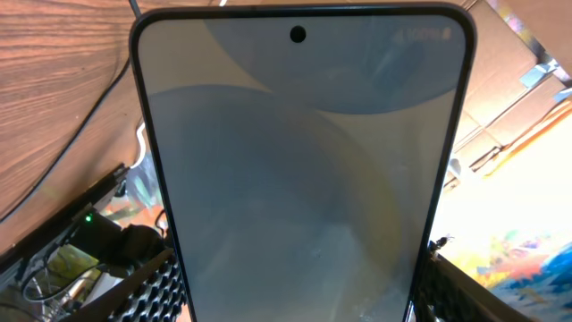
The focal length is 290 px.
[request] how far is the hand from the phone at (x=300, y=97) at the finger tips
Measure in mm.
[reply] 56 mm
